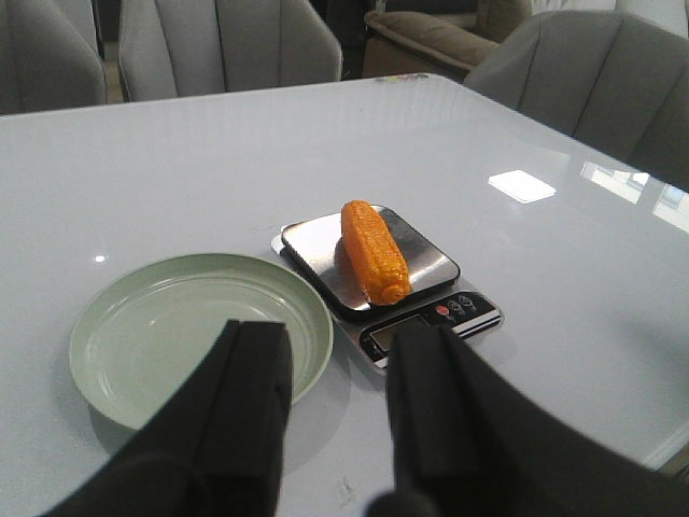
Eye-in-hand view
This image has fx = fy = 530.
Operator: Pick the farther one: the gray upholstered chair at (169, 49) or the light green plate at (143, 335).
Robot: the gray upholstered chair
